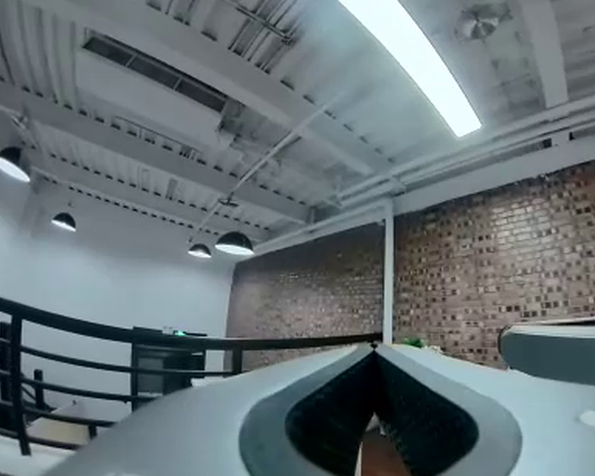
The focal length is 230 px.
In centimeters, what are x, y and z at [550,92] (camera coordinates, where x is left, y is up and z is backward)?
(-163.4, 104.5, -80.8)

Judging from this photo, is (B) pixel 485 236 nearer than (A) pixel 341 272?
Yes

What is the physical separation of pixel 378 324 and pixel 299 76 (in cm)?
265.5

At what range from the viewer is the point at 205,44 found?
148.4 centimetres

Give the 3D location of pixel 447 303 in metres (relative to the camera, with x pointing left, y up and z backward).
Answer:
(-1.380, -0.649, -1.866)

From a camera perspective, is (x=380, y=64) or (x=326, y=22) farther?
(x=380, y=64)

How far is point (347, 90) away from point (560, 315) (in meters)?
2.363

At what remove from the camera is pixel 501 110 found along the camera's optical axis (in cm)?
143.1

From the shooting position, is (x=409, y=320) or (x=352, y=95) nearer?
(x=352, y=95)

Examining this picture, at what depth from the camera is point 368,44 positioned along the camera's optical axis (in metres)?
1.338

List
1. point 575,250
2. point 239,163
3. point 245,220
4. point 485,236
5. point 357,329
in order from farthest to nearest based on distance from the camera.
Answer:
1. point 245,220
2. point 239,163
3. point 357,329
4. point 485,236
5. point 575,250

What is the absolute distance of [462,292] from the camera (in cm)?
175.6

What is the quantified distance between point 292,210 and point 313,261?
0.944 m

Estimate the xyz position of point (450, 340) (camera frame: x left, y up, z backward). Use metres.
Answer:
(-1.345, -0.986, -1.743)

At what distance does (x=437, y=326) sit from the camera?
6.194ft

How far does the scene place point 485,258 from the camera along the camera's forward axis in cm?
163.3

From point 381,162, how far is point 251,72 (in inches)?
64.99

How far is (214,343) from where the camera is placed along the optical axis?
1.551 meters

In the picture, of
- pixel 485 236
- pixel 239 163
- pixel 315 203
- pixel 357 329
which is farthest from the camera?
pixel 315 203

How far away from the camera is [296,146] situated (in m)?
2.684

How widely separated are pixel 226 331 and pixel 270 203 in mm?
4189

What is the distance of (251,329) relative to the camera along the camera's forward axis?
5.362 meters

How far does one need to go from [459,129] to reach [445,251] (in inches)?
50.22
